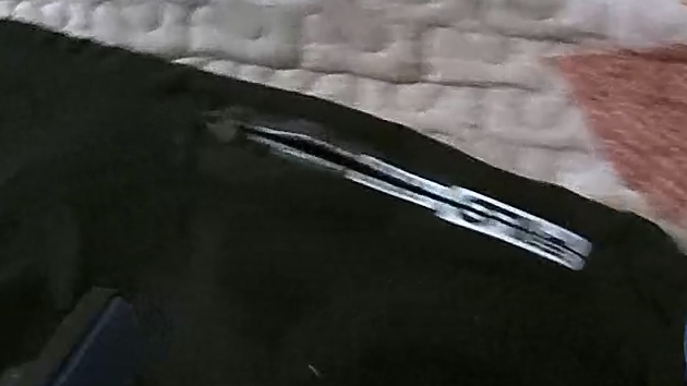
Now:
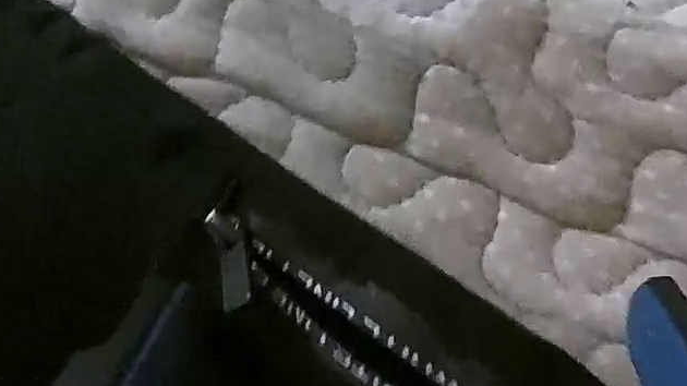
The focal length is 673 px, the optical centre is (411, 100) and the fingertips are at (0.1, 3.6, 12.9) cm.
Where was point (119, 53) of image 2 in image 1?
[131, 53]
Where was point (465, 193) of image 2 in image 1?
[339, 80]
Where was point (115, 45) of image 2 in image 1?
[127, 50]
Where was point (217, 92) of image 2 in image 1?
[195, 60]
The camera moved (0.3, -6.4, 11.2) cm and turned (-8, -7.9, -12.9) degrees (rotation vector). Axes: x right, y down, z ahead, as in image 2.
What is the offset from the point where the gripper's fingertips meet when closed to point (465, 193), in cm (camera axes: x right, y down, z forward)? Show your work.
Same point in image 1: (339, 80)
Lens distortion: small
With the camera's turn undone = (339, 80) rotated by (8, 7.9, 12.9) degrees = (448, -19)
Shift in y = -19 − 193 = -212 px
Pixels from centre = -19 − 100 = -119 px
Depth = (focal length × move down − pixels from centre × move ahead) ÷ shift = (673 × (-6.4) − (-119) × 11.2) ÷ (-212) = (-4307.2 − (-1332.8)) ÷ (-212) = -2974.4 ÷ (-212) = 14.0 cm
Right of the camera = (x − centre x) × depth ÷ focal length = (465 − 411) × 14.0 ÷ 673 = 1.1 cm
Down from the camera = (y − centre y) × depth ÷ focal length = (193 − 100) × 14.0 ÷ 673 = 1.9 cm
From the fingertips = (right, down, depth) − fingertips = (1.1, 1.9, 14.0) − (0.1, 3.6, 12.9) = (1.0, -1.7, 1.1) cm
If I closed now, would that point be between the fingertips? no
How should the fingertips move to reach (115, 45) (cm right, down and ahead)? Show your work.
Same point in image 1: (127, 50)
Lens distortion: large, but it mostly cancels out here
With the camera's turn undone = (127, 50) rotated by (8, 7.9, 12.9) degrees = (253, -92)
Shift in x = 253 − 115 = 138 px
Pixels from centre = 253 − 411 = -158 px
Depth = (focal length × move right − pixels from centre × move ahead) ÷ shift = (673 × 0.3 − (-158) × 11.2) ÷ 138 = (201.9 − (-1769.6)) ÷ 138 = 1971.5 ÷ 138 = 14.3 cm
Right of the camera ≈ -6.8 cm
Down from the camera ≈ -1.3 cm
From the fingertips = (right, down, depth) − fingertips = (-6.8, -1.3, 14.3) − (0.1, 3.6, 12.9) = (-6.9, -4.9, 1.4) cm
If I closed now, would that point be between the fingertips? no
